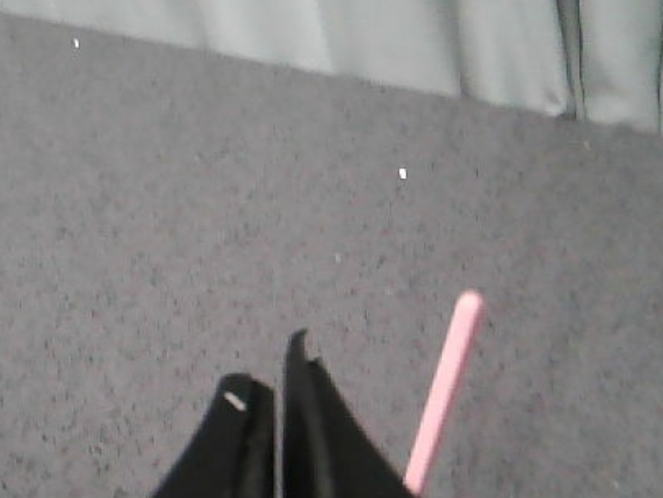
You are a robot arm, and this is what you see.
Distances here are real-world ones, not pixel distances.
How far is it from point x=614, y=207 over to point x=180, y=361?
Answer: 304 mm
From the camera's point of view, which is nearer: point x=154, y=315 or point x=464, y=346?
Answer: point x=464, y=346
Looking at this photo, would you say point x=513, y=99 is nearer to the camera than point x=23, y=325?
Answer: nope
